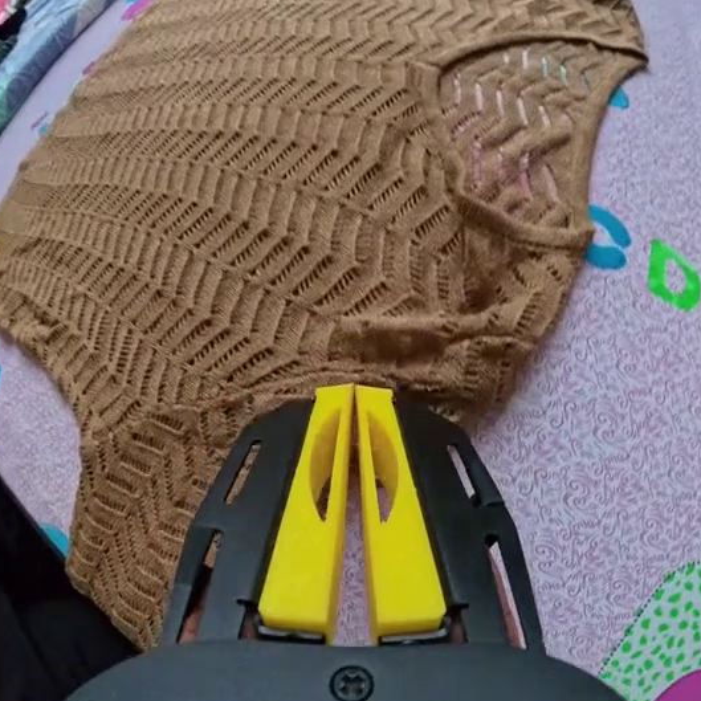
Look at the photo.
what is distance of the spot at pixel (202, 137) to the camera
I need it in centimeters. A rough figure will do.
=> 24 cm or so.
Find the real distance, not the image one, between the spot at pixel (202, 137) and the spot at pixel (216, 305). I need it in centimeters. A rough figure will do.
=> They're about 14 cm apart.
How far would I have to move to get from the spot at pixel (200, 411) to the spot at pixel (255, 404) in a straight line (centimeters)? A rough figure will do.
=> About 3 cm.
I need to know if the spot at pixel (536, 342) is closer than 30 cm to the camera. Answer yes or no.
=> yes
